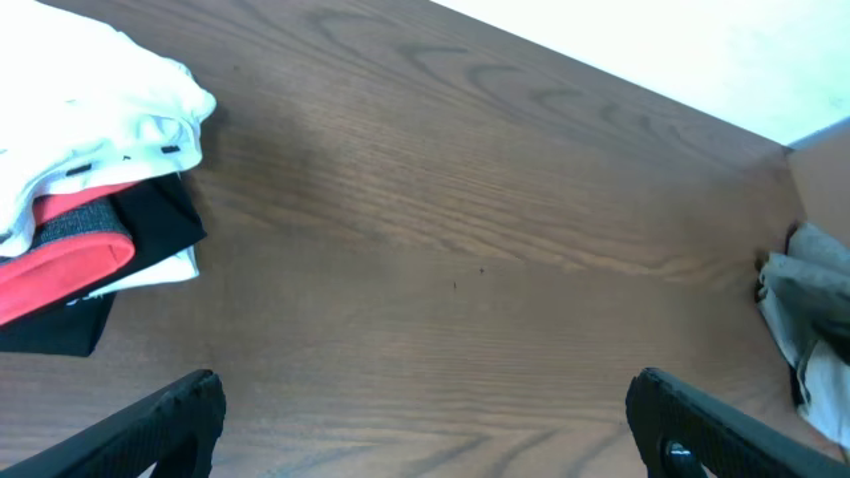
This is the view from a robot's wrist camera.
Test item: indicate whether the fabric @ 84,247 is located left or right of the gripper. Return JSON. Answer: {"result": "left"}
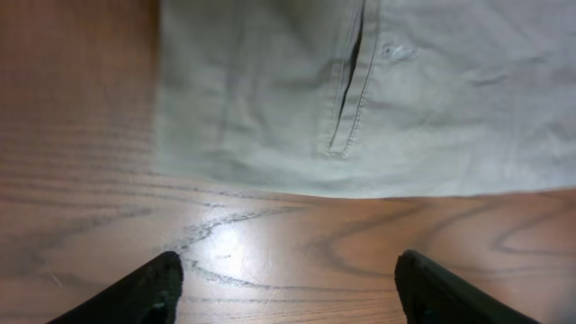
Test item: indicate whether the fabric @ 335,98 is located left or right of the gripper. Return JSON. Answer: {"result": "right"}
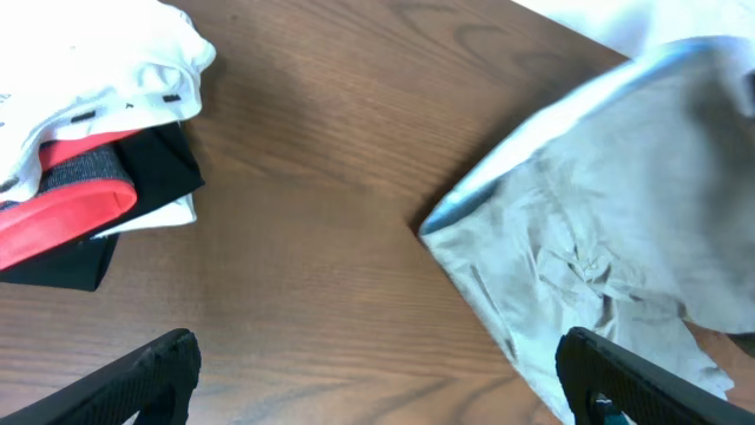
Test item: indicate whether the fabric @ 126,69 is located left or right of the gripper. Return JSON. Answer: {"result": "left"}
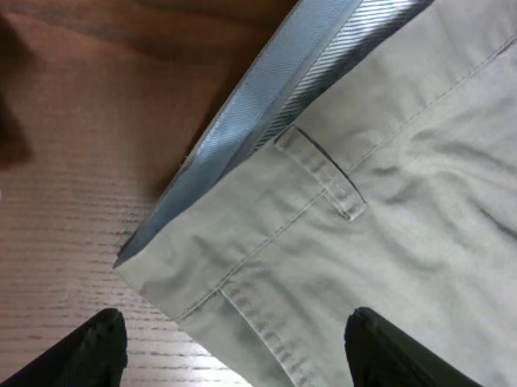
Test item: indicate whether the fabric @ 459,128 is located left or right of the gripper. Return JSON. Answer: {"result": "right"}
